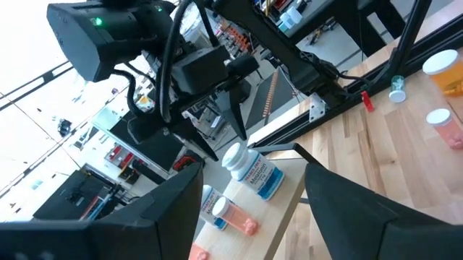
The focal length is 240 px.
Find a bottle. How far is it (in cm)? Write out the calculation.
Pixel: (255, 172)
Edge pixels: (226, 151), (278, 188)
Size in pixels = sqrt((278 - 226)**2 + (188 - 151)**2) = 64 px
Real size ~ 9.0 cm
Depth = focal length * real size / size in pixels = 240 * 9.0 / 64 = 33.8 cm
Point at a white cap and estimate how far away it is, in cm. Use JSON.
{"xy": [441, 61], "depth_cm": 35.7}
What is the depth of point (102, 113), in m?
4.204
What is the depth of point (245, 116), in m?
3.744
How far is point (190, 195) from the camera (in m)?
0.083
